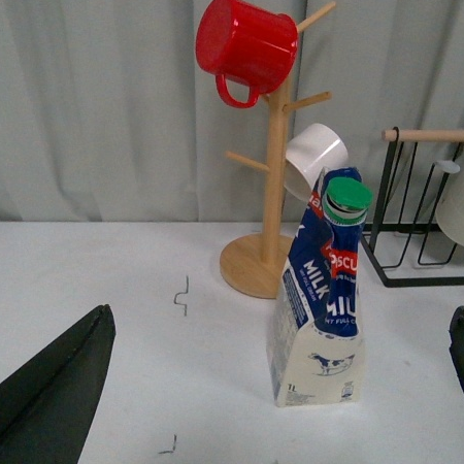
[INFO] jaw tips to the milk seen at (325, 299) forward along the gripper's axis: 16.3 centimetres
[INFO] the milk seen at (325, 299) sideways correction: Right: 5.8 centimetres
